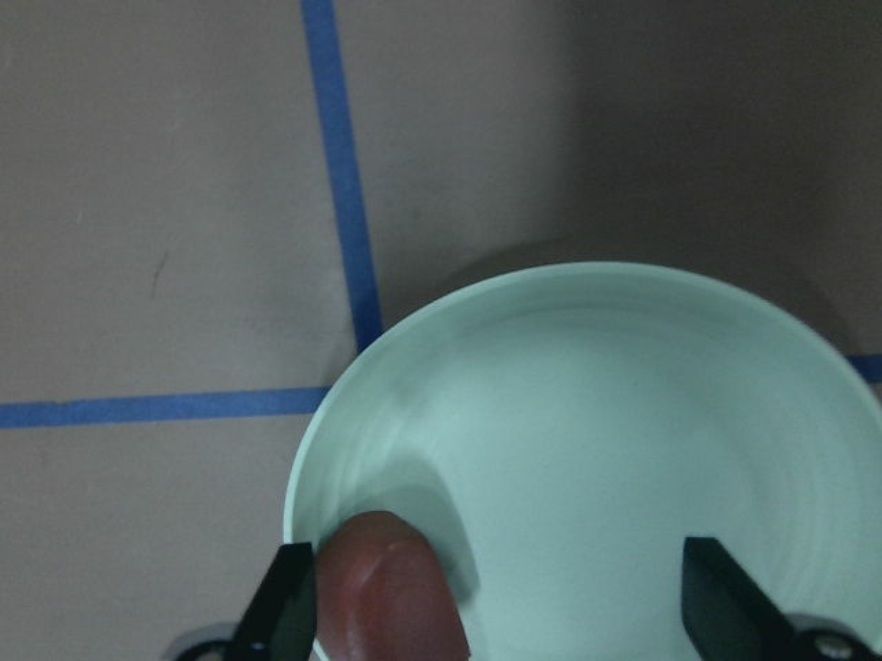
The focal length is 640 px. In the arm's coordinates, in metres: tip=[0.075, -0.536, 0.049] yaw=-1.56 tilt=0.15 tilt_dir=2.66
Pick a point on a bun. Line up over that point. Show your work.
Bun: at (392, 594)
Going straight down, the gripper lands at: (494, 467)
Error right in the picture ≈ -0.029 m
Error up in the picture ≈ -0.022 m
Picture right, in the arm's axes = (cos(yaw), sin(yaw)) = (cos(-1.56), sin(-1.56)) = (0.011, -1.000)
Picture up, in the arm's axes = (-sin(yaw), cos(yaw)) = (1.000, 0.011)
Move = error right · picture right + error up · picture up = -0.029 · (0.011, -1.000) + (-0.022) · (1.000, 0.011) = (-0.022, 0.029) m
Target = tip + move = (0.075, -0.536) + (-0.022, 0.029) = (0.053, -0.507) m
Length of the move = √((-0.022)² + 0.029²) = 0.036 m
Lined up before the move (within 0.02 m)? 0.036 ≥ 0.02, so no
